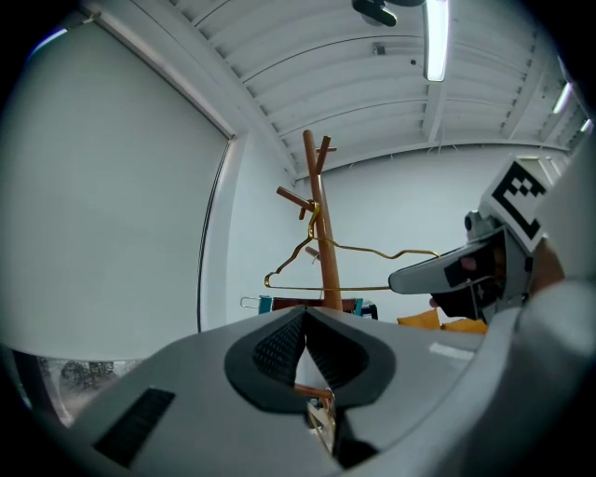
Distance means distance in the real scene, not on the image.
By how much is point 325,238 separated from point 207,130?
1332 millimetres

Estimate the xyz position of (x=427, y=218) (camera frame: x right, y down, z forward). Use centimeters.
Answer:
(141.6, -21.5, 122.6)

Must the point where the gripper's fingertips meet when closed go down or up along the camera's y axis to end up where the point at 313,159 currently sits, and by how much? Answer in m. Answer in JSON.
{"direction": "up", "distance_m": 0.261}

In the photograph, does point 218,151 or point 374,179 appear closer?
point 218,151

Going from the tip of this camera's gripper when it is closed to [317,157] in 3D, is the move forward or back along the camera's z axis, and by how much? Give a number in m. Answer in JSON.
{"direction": "forward", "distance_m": 0.236}

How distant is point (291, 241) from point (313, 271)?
42.0 cm

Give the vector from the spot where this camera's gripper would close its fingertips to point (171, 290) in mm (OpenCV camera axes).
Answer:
(-643, 208, 424)

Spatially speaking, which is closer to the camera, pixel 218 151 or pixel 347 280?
pixel 218 151

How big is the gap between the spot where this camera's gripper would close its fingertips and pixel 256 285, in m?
0.82

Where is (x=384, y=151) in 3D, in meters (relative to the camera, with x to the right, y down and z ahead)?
(1.082, -1.108, 1.472)

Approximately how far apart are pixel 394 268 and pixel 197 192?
5.915 ft

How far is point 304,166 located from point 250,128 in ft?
3.10

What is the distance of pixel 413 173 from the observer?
4.616 ft

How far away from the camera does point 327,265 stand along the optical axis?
0.26m

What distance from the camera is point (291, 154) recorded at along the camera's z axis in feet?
5.75

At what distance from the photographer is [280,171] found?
5.244 ft

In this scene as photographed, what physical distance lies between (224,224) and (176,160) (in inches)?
20.84

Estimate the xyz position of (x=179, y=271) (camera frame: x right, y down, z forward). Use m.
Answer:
(-0.631, 0.177, 0.597)

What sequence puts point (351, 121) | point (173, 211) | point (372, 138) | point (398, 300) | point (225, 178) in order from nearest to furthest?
1. point (173, 211)
2. point (225, 178)
3. point (398, 300)
4. point (351, 121)
5. point (372, 138)

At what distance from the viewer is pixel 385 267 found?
1292mm

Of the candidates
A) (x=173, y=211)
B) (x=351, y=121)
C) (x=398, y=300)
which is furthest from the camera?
(x=351, y=121)

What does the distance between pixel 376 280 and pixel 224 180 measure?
5.339ft

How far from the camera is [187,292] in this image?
2.011 ft

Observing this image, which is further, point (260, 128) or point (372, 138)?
point (372, 138)

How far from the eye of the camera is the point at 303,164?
6.179 feet

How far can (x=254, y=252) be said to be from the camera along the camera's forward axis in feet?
2.93

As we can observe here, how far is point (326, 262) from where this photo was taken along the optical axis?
262 mm
